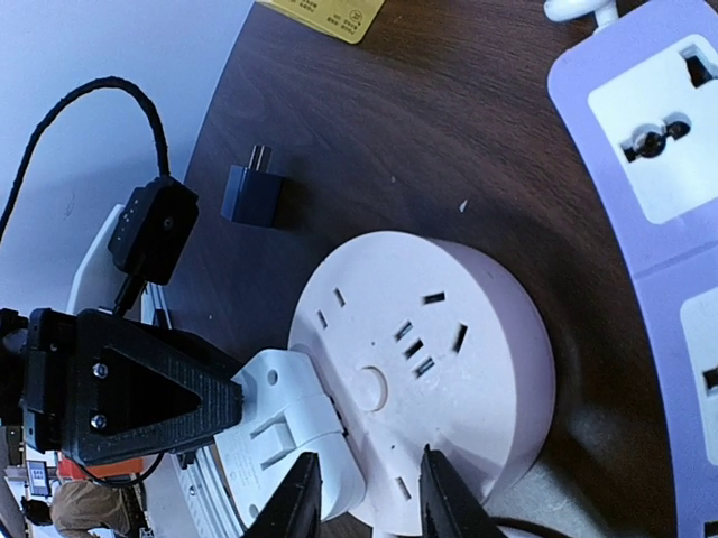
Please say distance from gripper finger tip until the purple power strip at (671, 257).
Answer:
3.5 in
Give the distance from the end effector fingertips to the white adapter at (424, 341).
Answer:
1.5 in
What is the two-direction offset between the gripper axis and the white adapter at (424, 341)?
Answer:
right: 0.6 in, up: 1.1 in
